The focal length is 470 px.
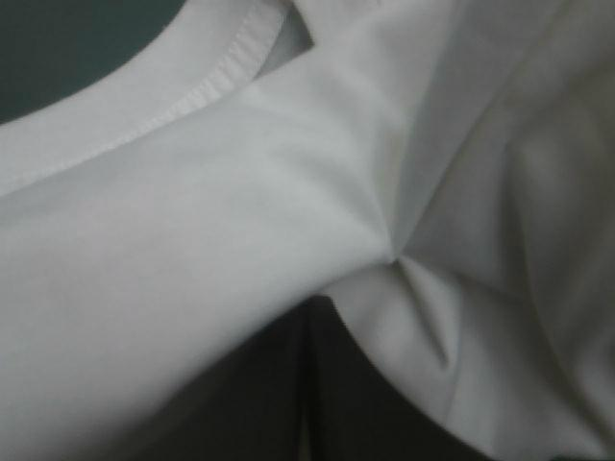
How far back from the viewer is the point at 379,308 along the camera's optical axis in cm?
12.9

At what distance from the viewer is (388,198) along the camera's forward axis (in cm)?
12.8

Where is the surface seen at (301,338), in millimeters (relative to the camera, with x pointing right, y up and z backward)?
(0, -27, -96)

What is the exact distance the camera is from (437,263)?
13.5cm

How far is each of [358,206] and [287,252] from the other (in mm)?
24

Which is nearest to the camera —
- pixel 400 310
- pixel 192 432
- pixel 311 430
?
pixel 192 432

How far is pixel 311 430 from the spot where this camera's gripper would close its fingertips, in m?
0.026

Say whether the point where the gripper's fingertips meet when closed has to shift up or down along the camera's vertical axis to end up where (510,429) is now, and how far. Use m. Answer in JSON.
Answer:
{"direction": "down", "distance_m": 0.032}

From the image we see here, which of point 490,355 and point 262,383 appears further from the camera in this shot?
point 490,355

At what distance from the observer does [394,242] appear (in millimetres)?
129

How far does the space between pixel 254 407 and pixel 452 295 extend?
80 millimetres

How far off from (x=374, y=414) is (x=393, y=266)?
0.215 feet

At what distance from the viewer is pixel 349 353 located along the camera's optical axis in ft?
0.290

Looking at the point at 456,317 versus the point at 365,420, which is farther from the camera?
the point at 456,317

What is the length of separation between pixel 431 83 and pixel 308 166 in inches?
1.95

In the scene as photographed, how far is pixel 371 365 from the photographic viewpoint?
8.5 cm

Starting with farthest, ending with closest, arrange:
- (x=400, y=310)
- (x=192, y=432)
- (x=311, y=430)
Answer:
(x=400, y=310) → (x=311, y=430) → (x=192, y=432)

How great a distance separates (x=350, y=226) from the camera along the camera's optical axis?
0.118 meters

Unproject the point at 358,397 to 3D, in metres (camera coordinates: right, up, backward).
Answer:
(0.009, -0.030, -0.074)

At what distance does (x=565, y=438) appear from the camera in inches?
5.36

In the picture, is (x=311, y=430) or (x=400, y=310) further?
(x=400, y=310)

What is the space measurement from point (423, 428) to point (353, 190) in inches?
2.56

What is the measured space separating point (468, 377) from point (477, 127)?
72mm

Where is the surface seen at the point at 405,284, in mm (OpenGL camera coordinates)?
(28, -22, -132)

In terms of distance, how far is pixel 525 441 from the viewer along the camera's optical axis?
0.137m

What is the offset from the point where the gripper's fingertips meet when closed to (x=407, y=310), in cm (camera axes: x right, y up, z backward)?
(2.7, 0.3, -1.1)
